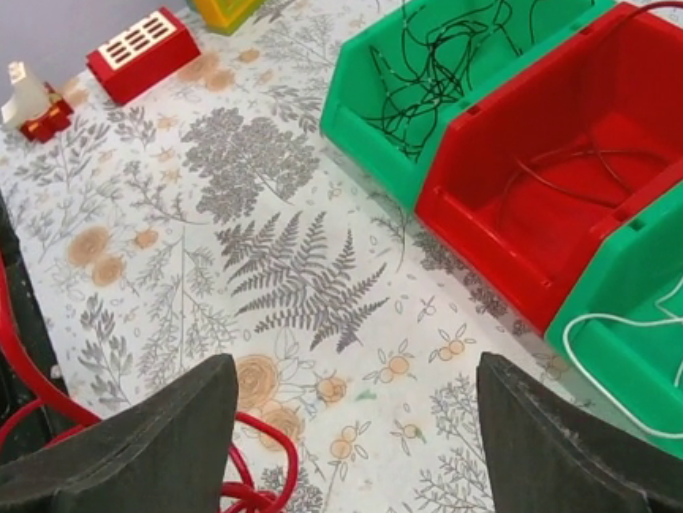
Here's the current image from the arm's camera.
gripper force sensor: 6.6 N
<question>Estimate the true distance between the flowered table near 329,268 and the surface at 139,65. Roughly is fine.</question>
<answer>Approximately 0.33 meters.</answer>
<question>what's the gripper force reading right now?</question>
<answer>6.6 N</answer>
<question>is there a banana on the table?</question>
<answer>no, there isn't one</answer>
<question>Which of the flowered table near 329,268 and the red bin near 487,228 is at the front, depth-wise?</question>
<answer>The red bin.</answer>
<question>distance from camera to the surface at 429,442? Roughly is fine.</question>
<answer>Approximately 0.34 meters.</answer>
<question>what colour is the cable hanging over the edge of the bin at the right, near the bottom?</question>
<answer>it's white.</answer>
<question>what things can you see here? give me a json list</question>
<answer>["green bins", "red bin", "black wires", "red cables", "white cable", "patterned tablecloth", "red block with a pale slotted top", "small red and white object", "yellow and green object", "gripper fingers"]</answer>
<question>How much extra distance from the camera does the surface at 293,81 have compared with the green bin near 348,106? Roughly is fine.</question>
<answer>Approximately 0.11 meters.</answer>
